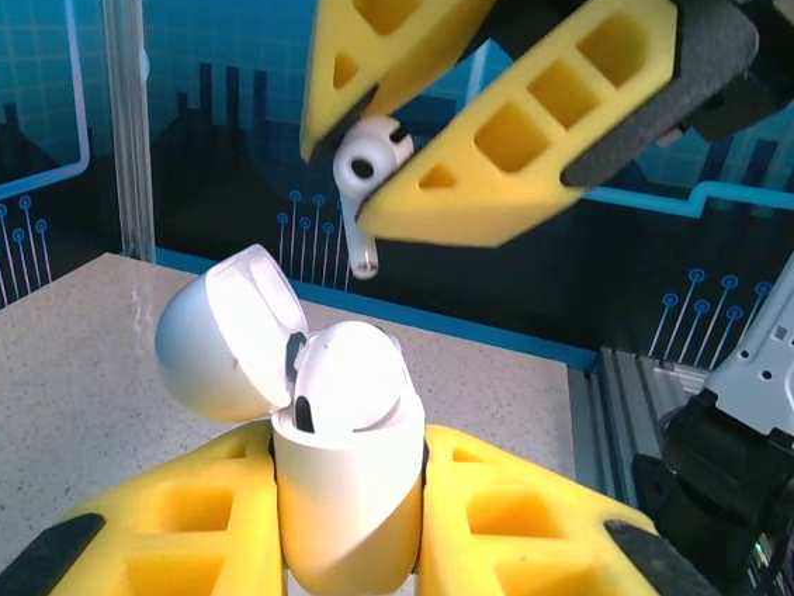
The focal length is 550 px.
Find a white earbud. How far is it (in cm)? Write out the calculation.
Pixel: (352, 380)
Endpoints: (349, 322), (349, 432)
Span in pixels = 432 − 322 = 110 px
Actual span ≈ 1.6 cm
Depth = focal length × actual span ÷ span in pixels = 550 × 1.6 ÷ 110 = 8.0 cm
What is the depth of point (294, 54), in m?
0.727
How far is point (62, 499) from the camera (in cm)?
44.7
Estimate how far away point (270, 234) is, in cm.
84.4
